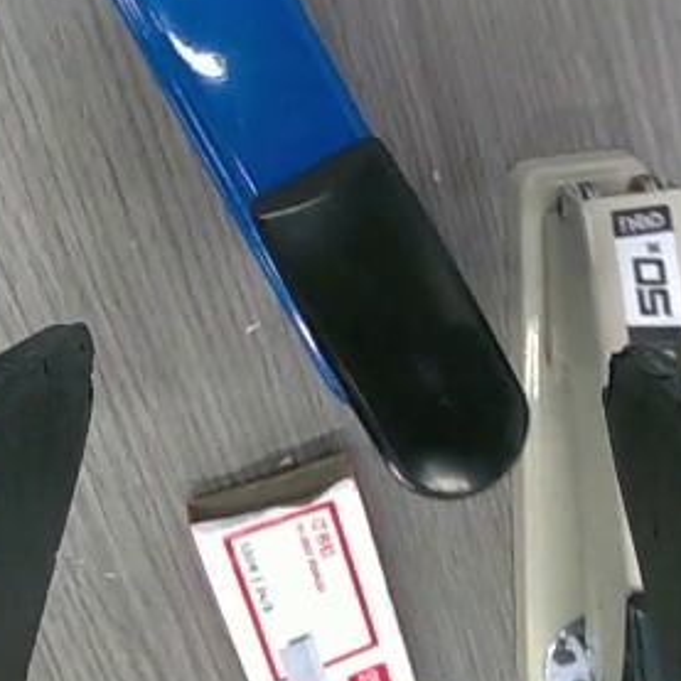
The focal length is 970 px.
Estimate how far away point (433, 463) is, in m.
0.16
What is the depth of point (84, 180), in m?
0.21
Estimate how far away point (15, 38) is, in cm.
19.6
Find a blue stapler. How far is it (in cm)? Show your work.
Location: (350, 249)
Endpoints: (203, 160), (342, 81)
Apparent size = √((342 − 203)² + (160 − 81)²) = 160 px
Physical size ≈ 2.7 cm
Distance from the camera = focal length × physical size / apparent size = 970 × 2.7 / 160 = 16.4 cm
